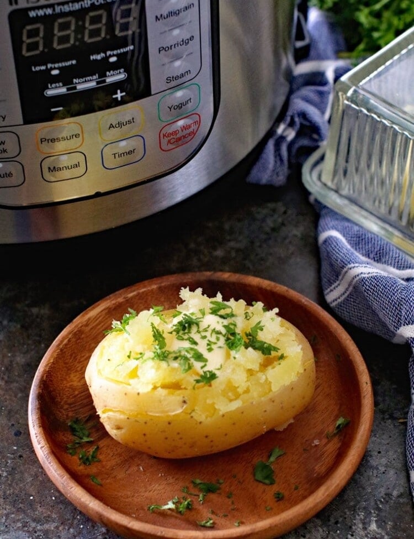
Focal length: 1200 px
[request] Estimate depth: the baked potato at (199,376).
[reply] Approximately 59.5 cm.
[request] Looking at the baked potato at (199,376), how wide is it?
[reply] Approximately 8.4 cm.
